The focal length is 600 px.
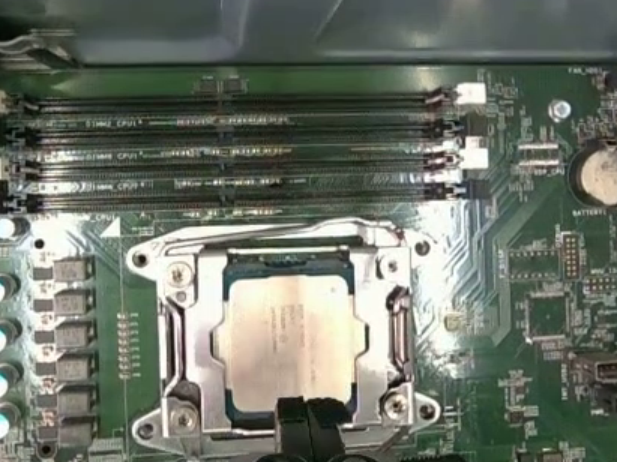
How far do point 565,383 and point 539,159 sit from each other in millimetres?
79

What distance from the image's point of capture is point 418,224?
0.675 ft

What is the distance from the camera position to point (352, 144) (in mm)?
199

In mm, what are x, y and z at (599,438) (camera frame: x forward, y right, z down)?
(221, 103, 73)

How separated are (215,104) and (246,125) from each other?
12 mm

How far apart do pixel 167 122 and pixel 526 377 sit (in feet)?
0.495

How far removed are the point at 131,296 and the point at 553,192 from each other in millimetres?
149

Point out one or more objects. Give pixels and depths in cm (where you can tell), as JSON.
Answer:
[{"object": "cpu cover", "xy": [397, 333], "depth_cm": 20.0}, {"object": "coin battery", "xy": [604, 173], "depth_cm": 21.0}, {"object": "green motherboard", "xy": [514, 282], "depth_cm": 21.3}, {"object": "wire locking lever", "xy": [273, 230]}]

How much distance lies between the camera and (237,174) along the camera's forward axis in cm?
19.4

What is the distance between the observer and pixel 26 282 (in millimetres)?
186

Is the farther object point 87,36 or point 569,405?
point 569,405

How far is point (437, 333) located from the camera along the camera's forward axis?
0.209 metres

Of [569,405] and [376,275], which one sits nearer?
[376,275]

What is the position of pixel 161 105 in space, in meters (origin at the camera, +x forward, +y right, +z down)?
(0.188, -0.048, -0.041)

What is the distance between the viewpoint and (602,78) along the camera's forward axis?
0.216m

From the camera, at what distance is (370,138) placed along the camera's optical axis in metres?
0.200

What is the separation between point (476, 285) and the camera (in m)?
0.211

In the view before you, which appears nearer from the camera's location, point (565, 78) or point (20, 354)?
point (20, 354)
